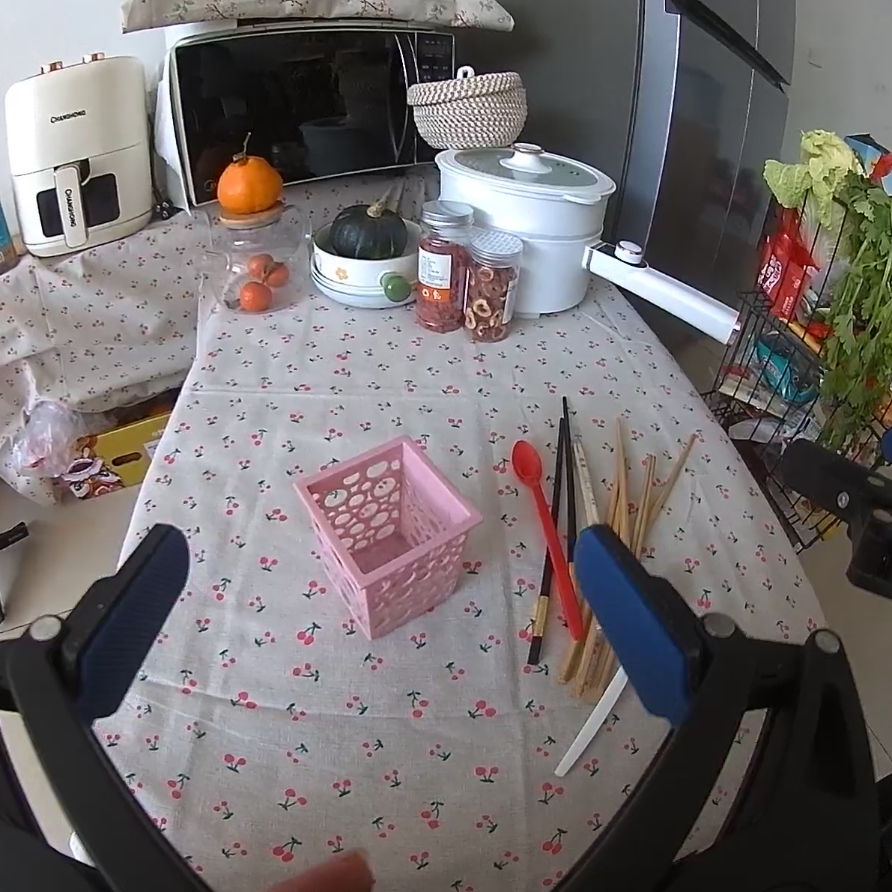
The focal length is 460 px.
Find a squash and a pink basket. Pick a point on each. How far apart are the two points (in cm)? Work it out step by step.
Squash: pixel (364, 229), depth ≈ 54.0 cm
Pink basket: pixel (389, 520), depth ≈ 31.9 cm
Gap in the image plane ≈ 29.5 cm
Depth gap = 54.0 - 31.9 = 22.1 cm
Distance = √(gap in the image plane² + depth gap²) = √(29.5² + 22.1²) = 36.9 cm
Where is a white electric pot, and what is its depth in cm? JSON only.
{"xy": [547, 199], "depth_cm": 44.3}
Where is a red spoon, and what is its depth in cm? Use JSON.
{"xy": [526, 463], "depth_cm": 38.5}
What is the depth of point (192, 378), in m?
0.477
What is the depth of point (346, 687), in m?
0.250
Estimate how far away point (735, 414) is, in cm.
52.9
